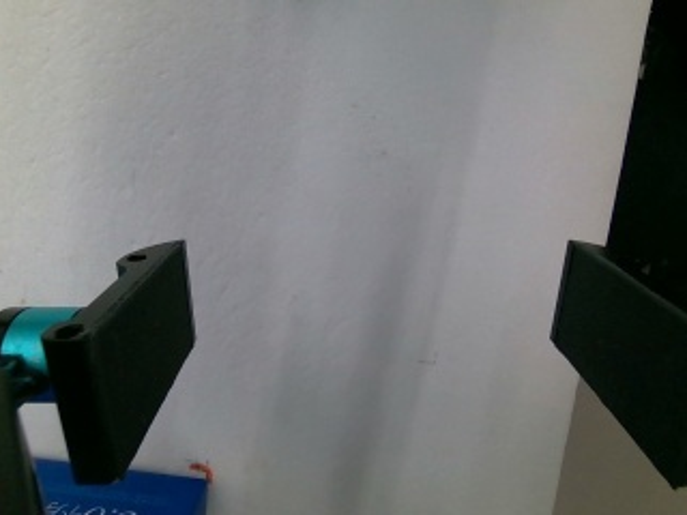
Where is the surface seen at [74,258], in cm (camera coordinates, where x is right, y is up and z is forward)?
(-10.3, 0.0, 17.5)

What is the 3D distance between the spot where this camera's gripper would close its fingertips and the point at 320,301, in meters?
0.068

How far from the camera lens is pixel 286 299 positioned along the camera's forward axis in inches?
7.04

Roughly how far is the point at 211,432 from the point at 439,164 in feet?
0.452

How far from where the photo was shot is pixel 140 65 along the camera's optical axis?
0.166 m

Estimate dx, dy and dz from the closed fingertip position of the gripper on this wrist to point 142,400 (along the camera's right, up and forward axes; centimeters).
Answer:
(-4.2, -1.7, -3.4)

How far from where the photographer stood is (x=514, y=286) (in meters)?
0.180

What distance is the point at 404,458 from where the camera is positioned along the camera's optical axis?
0.189 m

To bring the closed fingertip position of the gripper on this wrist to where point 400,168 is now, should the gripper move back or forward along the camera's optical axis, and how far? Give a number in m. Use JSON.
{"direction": "forward", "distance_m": 0.059}

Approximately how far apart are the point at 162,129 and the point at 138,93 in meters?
0.015

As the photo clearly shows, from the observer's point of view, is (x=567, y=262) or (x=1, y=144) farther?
(x=1, y=144)

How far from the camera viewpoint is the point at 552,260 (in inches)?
7.03

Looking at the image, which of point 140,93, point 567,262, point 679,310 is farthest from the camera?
point 140,93

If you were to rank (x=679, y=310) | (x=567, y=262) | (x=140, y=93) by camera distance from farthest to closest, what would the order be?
(x=140, y=93), (x=567, y=262), (x=679, y=310)

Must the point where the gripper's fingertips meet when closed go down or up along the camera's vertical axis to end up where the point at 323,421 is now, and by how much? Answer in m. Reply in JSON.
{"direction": "down", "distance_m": 0.058}

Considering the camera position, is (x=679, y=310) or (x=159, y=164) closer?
(x=679, y=310)

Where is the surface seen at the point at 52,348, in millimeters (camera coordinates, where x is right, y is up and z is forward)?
(-41, -13, 64)

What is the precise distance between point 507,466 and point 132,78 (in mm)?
209

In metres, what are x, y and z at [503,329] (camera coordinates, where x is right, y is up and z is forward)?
(0.062, -0.028, 0.182)

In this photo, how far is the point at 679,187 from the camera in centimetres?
28.2

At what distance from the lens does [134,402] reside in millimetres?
76

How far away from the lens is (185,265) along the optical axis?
4.15 inches

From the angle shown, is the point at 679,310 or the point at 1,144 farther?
the point at 1,144

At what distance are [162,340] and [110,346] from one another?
0.063 ft

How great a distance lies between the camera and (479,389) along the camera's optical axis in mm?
185

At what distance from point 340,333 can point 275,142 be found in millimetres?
76

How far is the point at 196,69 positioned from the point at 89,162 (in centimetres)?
5.3
